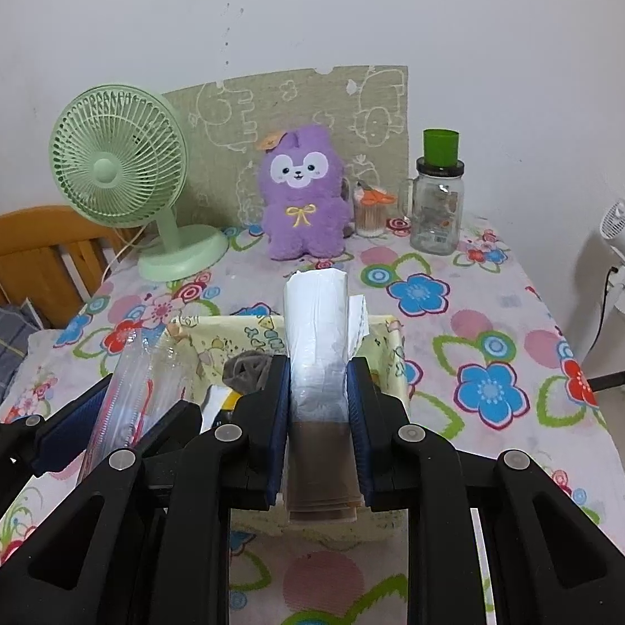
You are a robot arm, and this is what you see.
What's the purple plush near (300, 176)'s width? Somewhere near 121 mm.
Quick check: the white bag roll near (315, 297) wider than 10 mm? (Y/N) Y.
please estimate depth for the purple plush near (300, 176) Depth: 506 mm.
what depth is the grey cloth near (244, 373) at It's about 244 mm away.
